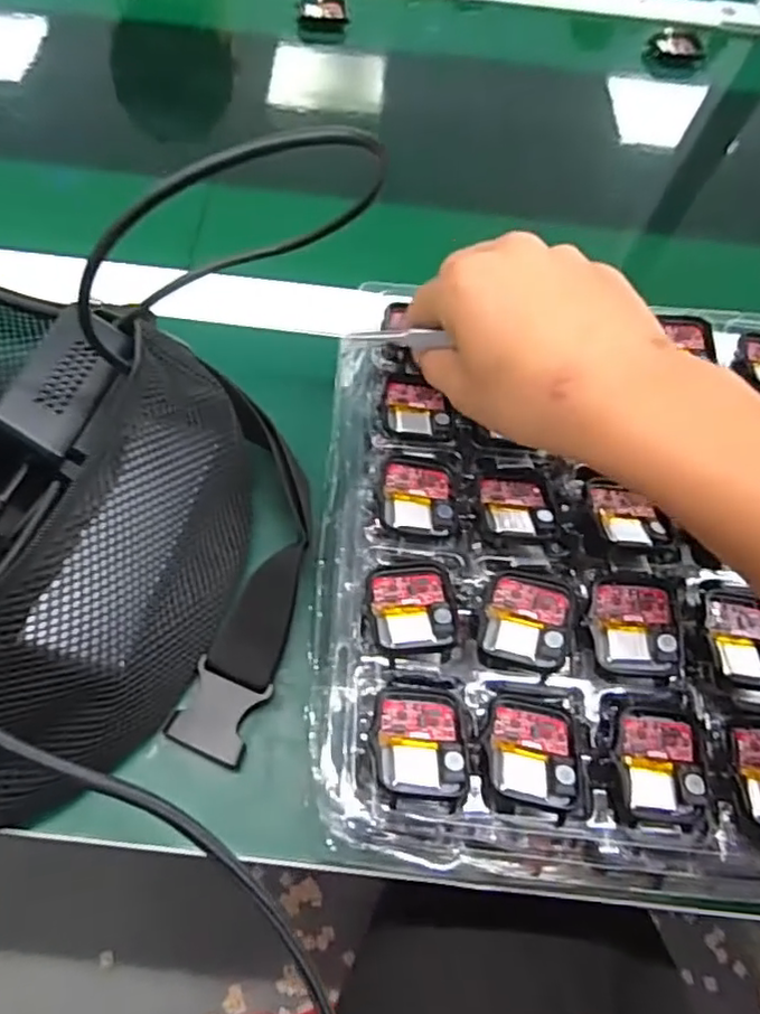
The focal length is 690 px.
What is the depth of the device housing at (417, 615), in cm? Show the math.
Opposite edges: (367, 609), (454, 609)
Real span ≈ 3.8 cm
Span in pixels = 454 − 367 = 87 px
Depth = focal length × real span / span in pixels = 690 × 3.8 / 87 = 30.1 cm
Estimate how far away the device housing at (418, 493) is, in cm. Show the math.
Opposite edges: (419, 463), (419, 536)
Real span ≈ 3.5 cm
Span in pixels = 536 − 463 = 73 px
Depth = focal length × real span / span in pixels = 690 × 3.5 / 73 = 33.1 cm
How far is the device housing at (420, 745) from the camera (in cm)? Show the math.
Opposite edges: (420, 693), (420, 797)
Real span ≈ 4.1 cm
Span in pixels = 797 − 693 = 104 px
Depth = focal length × real span / span in pixels = 690 × 4.1 / 104 = 27.2 cm
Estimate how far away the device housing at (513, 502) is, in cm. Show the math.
Opposite edges: (479, 508), (554, 509)
Real span ≈ 3.6 cm
Span in pixels = √((554 − 479)² + (509 − 508)²) = 75 px
Depth = focal length × real span / span in pixels = 690 × 3.6 / 75 = 33.1 cm
